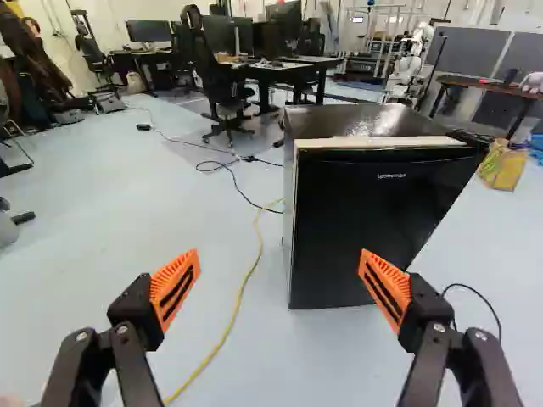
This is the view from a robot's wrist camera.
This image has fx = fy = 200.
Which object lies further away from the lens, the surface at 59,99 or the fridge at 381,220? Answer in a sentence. Looking at the surface at 59,99 and the fridge at 381,220, the one further back is the surface at 59,99.
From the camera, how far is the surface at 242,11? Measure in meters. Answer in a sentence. From the viewpoint of this photo, the surface at 242,11 is 4.840 m away.
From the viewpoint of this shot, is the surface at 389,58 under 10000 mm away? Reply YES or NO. YES
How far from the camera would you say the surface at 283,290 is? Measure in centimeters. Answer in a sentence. The surface at 283,290 sits 104.4 cm from the camera.
